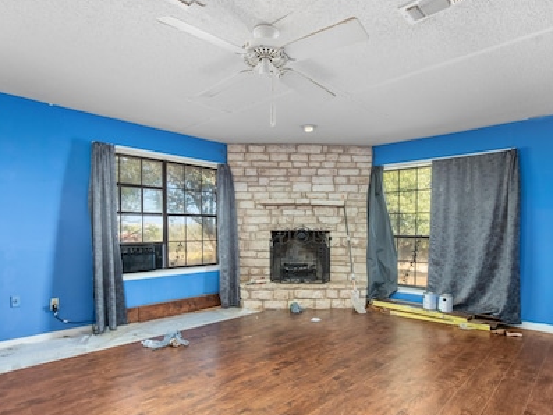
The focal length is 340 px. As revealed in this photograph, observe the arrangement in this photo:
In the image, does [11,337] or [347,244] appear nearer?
[11,337]

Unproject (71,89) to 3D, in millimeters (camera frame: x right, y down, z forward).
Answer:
(-1916, -1087, 3403)

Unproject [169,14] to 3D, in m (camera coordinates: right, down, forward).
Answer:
(-0.64, -1.15, 2.19)

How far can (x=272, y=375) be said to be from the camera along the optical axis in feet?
8.89

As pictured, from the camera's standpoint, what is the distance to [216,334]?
3786 mm

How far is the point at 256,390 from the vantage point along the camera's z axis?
2452 mm

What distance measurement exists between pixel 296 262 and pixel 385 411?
3.36 meters

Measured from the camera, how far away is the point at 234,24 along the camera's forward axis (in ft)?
7.34

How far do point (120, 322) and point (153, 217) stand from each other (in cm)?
140

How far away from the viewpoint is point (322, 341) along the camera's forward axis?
3.52 meters

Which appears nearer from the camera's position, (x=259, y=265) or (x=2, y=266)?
(x=2, y=266)

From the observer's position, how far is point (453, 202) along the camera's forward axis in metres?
4.52

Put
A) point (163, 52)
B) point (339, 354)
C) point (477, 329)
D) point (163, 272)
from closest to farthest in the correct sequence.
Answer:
point (163, 52)
point (339, 354)
point (477, 329)
point (163, 272)

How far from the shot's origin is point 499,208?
13.6 ft

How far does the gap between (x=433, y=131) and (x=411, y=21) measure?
9.16 feet

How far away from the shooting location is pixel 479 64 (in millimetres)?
2687

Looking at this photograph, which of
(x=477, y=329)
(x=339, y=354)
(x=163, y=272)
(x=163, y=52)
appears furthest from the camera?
(x=163, y=272)

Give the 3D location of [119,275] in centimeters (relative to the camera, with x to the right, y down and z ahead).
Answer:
(-185, 82, 410)

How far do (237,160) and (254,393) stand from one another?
3.61 metres

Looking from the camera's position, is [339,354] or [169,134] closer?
[339,354]

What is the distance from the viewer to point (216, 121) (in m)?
4.28

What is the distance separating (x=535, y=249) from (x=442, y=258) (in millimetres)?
1058

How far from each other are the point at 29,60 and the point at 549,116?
5.12m
